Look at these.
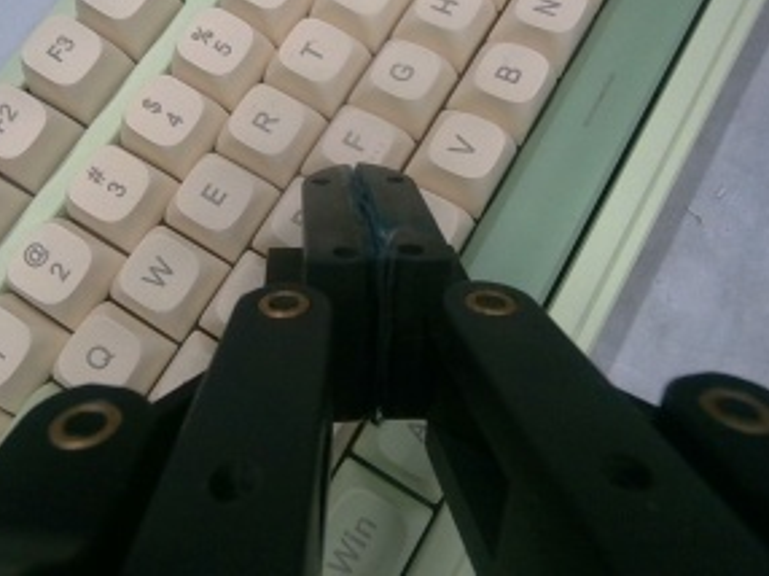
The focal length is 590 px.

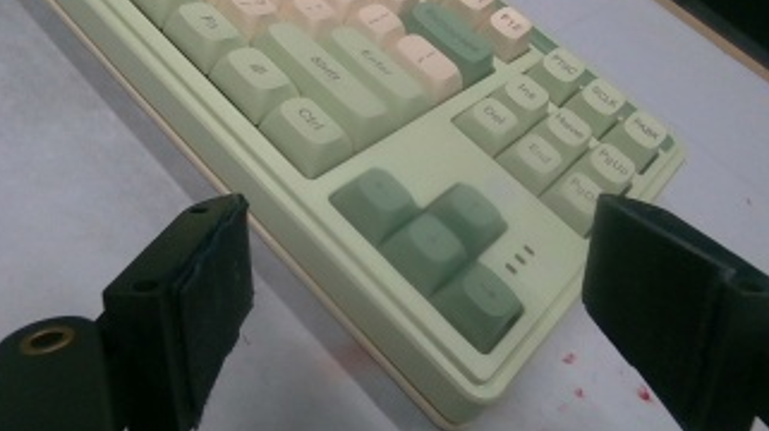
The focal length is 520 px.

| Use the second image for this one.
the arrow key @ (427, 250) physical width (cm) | 1.6 |
